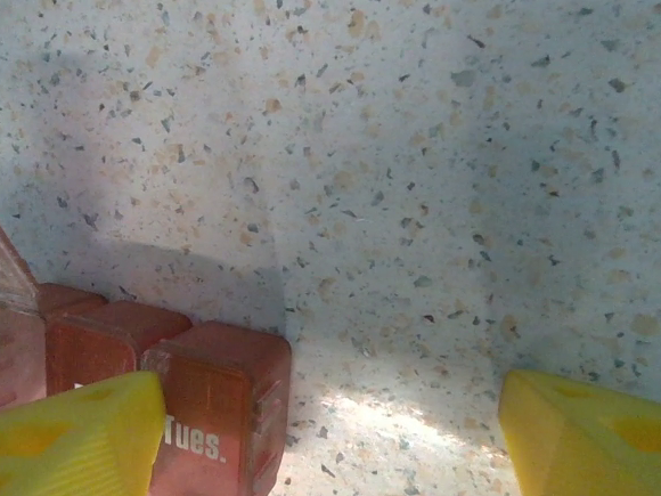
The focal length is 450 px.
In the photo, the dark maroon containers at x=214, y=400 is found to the left of the gripper.
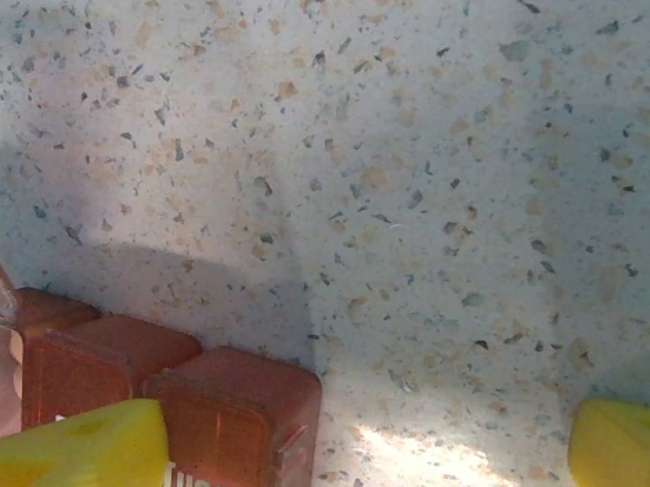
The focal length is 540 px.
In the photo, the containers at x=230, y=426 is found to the left of the gripper.
